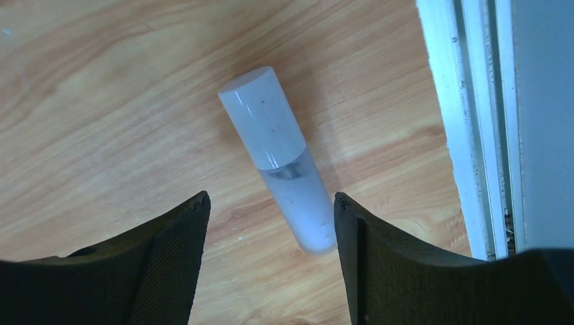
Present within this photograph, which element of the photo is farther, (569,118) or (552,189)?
(552,189)

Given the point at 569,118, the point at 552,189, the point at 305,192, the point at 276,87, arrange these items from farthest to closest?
the point at 552,189 > the point at 569,118 > the point at 305,192 > the point at 276,87

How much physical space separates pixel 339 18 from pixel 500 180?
189 mm

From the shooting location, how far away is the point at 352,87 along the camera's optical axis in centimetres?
16.6

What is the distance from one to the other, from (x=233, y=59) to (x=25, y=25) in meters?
0.099

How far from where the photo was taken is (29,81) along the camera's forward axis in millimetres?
150

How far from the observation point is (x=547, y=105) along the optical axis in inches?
7.46

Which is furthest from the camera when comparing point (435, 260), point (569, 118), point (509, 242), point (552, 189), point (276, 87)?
point (509, 242)

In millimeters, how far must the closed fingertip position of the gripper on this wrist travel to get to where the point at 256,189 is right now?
45

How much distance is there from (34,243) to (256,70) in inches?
7.67

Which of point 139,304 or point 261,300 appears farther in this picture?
point 261,300

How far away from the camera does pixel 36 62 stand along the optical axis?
0.146 metres

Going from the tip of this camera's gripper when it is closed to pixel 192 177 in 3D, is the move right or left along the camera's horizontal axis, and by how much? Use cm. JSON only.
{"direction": "left", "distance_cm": 5.2}

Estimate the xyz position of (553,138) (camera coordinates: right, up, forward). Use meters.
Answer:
(0.187, 0.016, 0.200)

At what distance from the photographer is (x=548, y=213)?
238mm

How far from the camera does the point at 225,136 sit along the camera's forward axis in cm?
17.3

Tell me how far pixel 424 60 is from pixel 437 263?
0.137 m

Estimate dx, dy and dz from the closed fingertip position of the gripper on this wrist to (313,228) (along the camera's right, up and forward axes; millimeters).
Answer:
(23, -20, 22)

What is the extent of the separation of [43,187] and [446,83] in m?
0.259

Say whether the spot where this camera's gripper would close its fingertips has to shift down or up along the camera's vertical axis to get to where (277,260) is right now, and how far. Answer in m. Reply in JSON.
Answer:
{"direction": "down", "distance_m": 0.057}

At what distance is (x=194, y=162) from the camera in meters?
0.180

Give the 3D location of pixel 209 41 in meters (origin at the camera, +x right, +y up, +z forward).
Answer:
(-0.038, 0.061, 0.148)

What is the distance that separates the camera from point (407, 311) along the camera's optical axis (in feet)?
0.206

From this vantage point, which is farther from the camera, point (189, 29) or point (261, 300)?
point (261, 300)

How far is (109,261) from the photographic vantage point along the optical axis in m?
0.064

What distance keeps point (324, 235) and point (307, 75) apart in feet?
0.309

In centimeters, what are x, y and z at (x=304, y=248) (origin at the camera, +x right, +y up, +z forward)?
(1.3, -5.5, 18.5)
